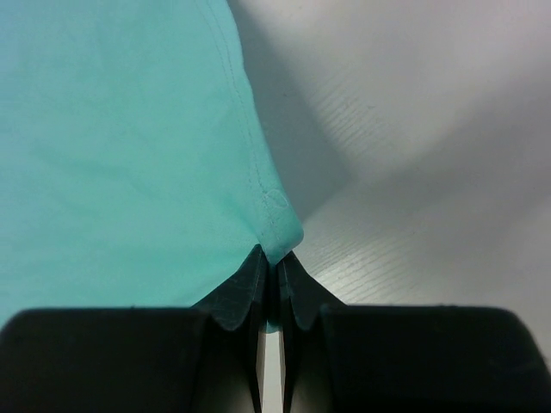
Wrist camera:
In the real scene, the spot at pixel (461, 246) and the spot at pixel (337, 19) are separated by 5.5 inches, point to point.
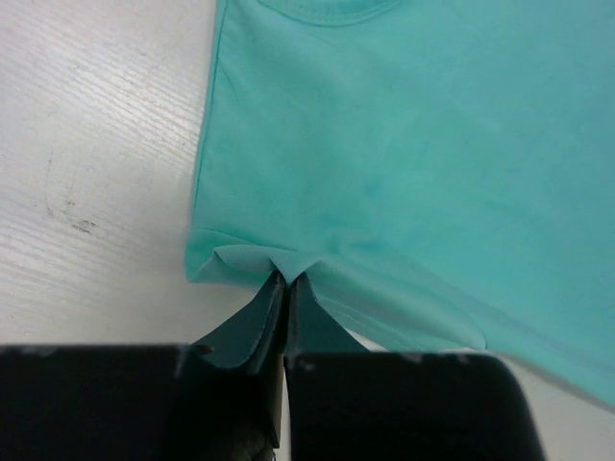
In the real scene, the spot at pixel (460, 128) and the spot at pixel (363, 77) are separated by 3.1 inches, point to point.
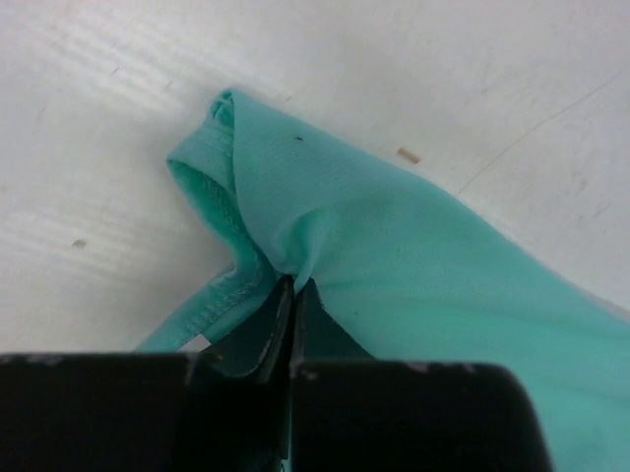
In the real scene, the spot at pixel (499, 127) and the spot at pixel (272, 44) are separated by 3.8 inches, point to point.
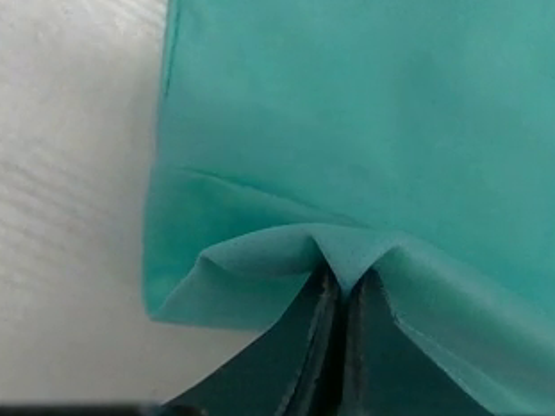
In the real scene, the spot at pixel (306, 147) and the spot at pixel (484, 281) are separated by 2.5 inches, point to point.
